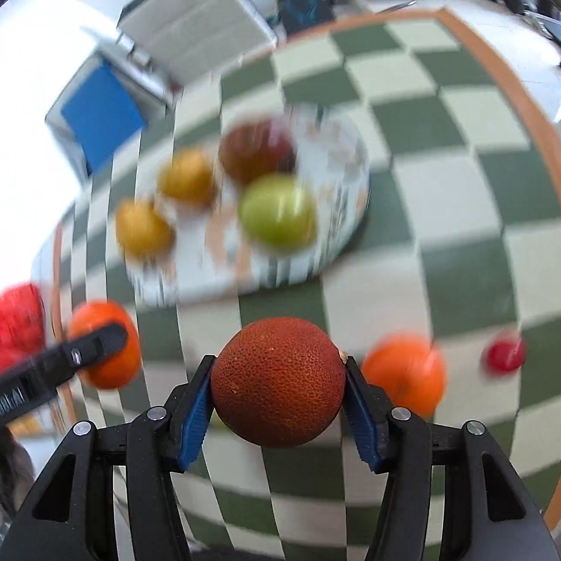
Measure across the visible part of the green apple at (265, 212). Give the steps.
Physical size ≈ 5.4 cm
Opposite edges: (237, 212), (316, 212)
Size in pixels = 316 − 237 = 79 px
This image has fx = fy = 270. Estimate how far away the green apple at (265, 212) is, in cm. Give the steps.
Distance = focal length × physical size / size in pixels = 270 × 5.4 / 79 = 18.5 cm
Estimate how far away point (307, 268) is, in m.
0.19
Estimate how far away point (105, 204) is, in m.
0.36
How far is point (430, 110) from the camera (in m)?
0.17
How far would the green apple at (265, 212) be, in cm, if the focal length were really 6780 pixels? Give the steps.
Distance = focal length × physical size / size in pixels = 6780 × 5.4 / 79 = 463.4 cm
